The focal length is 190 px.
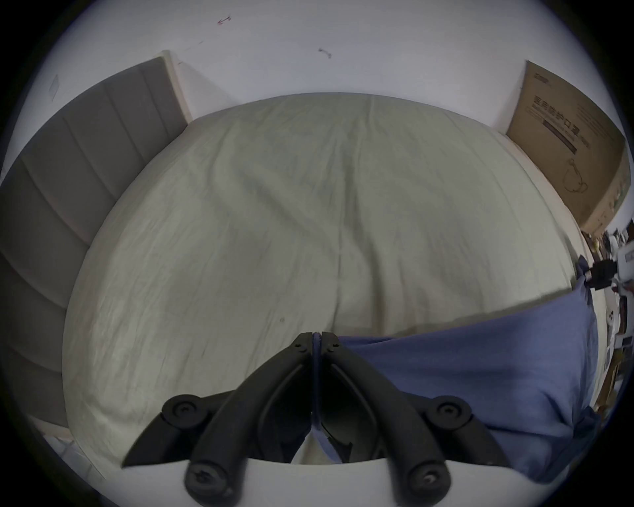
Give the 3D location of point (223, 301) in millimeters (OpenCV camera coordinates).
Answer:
(-80, 40, 143)

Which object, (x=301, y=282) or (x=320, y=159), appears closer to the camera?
(x=301, y=282)

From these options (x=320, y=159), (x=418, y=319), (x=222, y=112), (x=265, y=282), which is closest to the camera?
(x=418, y=319)

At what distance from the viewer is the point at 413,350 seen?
111 millimetres

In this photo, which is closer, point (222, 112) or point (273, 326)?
point (273, 326)

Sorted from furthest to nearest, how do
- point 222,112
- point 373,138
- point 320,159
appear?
point 222,112 > point 373,138 > point 320,159

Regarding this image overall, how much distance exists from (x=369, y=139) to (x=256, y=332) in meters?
0.327

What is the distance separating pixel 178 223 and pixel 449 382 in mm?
327

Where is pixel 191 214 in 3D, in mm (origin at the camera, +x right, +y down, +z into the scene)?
(-162, -51, 203)

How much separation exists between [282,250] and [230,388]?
124 mm

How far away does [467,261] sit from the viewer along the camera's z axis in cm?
14.9

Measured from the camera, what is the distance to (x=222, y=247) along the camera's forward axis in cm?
17.2

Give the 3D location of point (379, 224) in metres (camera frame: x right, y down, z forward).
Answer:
(0.061, -0.029, 0.176)

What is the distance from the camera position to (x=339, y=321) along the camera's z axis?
0.431 feet

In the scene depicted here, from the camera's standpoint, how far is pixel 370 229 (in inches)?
6.79

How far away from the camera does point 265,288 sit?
0.148 meters

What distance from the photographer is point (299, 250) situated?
0.540 feet

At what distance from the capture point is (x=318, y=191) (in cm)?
20.4

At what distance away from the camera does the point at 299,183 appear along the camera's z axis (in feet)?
0.704

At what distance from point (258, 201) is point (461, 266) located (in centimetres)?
22.6

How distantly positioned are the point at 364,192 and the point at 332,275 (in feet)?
0.359

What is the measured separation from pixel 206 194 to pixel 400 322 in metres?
0.269

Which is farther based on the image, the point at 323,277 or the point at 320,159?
the point at 320,159
